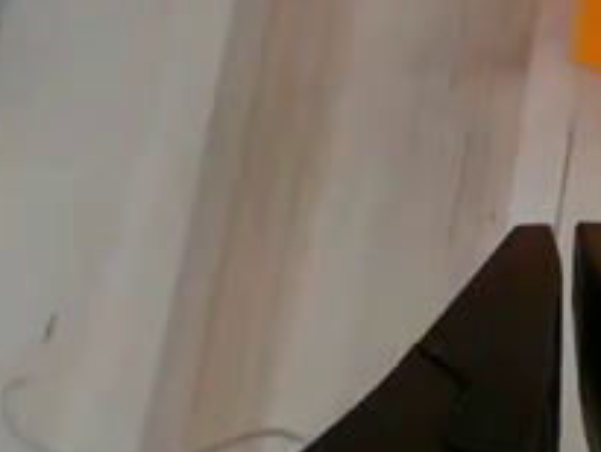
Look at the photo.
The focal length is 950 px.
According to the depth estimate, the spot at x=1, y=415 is 22.9cm from the camera.
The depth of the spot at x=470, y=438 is 6.2cm.
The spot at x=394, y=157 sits 22.3cm from the camera.
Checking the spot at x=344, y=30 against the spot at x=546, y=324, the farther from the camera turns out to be the spot at x=344, y=30.
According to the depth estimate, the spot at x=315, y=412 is 21.3cm from the camera.
